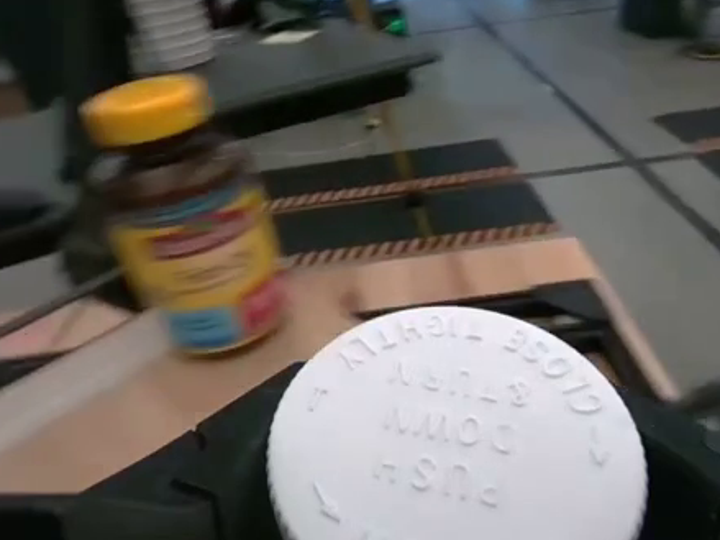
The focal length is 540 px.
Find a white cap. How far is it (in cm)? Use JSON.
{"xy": [460, 466], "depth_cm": 6.7}
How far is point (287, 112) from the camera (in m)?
0.763
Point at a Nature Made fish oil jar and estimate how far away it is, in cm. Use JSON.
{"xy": [174, 179], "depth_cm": 23.2}
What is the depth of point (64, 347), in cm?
55.6
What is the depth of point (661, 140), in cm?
263.3
